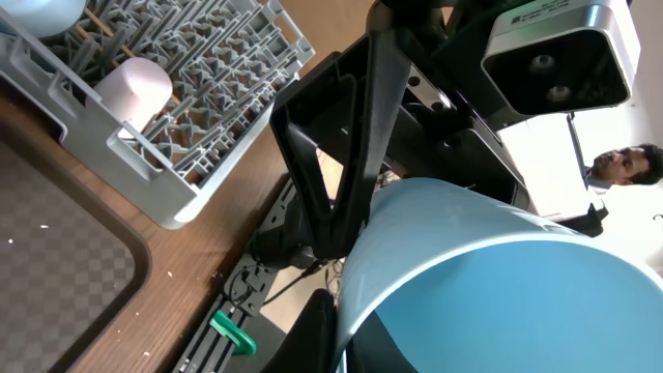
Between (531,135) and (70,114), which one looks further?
(70,114)

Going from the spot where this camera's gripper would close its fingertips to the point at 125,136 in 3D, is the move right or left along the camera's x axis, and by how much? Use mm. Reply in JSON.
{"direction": "left", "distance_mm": 234}

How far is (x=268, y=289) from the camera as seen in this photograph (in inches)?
20.51

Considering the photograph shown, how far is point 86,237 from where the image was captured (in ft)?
1.227

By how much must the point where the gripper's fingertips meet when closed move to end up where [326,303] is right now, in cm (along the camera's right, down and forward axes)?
(-0.1, -0.5, -1.3)

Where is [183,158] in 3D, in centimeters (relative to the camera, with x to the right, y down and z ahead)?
(-20.3, -3.9, 45.4)

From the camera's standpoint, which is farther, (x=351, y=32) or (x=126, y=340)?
(x=351, y=32)

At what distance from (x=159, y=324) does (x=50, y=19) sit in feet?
1.179

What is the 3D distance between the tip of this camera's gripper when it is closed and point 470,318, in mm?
63

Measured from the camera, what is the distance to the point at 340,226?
10.9 centimetres

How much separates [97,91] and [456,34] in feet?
1.337

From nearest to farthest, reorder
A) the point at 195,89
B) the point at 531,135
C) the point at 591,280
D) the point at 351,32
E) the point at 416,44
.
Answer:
the point at 591,280 → the point at 416,44 → the point at 531,135 → the point at 195,89 → the point at 351,32

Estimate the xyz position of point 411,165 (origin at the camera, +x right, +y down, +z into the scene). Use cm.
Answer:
(4.3, -1.2, 18.5)

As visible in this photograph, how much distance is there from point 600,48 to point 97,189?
1.568ft

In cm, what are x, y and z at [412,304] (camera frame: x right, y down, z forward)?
(3.3, 4.9, 14.0)

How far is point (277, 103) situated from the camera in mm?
152

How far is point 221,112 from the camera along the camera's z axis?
0.577 meters

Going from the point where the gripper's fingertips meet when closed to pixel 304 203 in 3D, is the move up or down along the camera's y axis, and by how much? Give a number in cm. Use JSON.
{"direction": "up", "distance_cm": 2.8}

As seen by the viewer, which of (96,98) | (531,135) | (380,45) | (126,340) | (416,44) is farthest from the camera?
(126,340)

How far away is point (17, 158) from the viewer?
35.1 centimetres

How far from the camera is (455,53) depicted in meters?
0.157

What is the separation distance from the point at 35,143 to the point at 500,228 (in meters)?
0.467

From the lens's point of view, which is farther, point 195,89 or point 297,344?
point 195,89

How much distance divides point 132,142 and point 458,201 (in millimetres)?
389

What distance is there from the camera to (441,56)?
0.525 ft

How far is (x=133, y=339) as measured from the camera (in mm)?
377

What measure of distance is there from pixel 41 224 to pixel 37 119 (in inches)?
4.84
